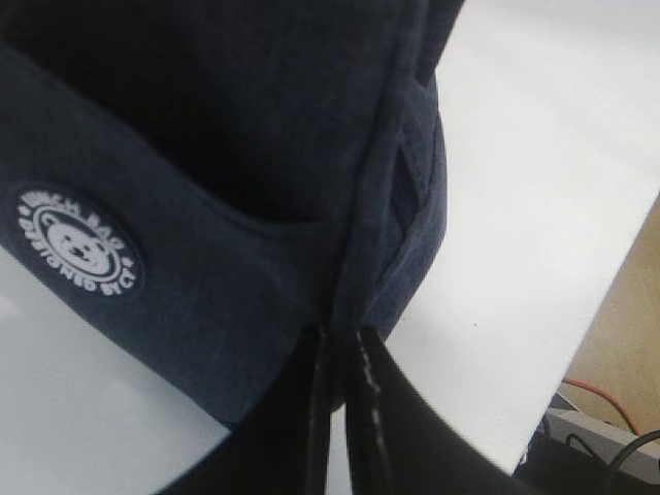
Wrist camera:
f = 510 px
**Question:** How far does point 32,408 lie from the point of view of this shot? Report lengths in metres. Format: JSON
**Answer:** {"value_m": 0.224}

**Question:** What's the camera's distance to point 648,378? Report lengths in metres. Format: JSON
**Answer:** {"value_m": 1.021}

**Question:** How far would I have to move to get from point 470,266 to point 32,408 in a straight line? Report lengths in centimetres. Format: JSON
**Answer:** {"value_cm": 22.0}

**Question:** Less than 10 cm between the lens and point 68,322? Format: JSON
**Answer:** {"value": false}

